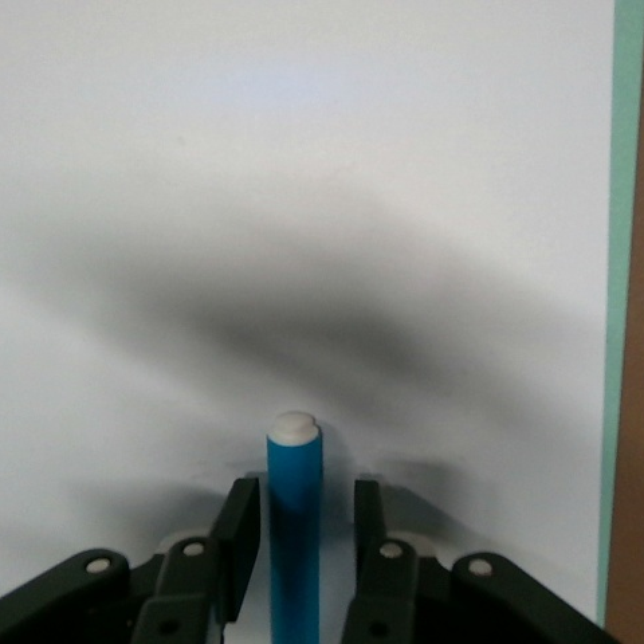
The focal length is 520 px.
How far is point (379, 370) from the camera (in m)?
0.159
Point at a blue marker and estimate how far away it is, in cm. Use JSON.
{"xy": [294, 442], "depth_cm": 15.0}
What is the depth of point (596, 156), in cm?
14.8
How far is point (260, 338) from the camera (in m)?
0.158
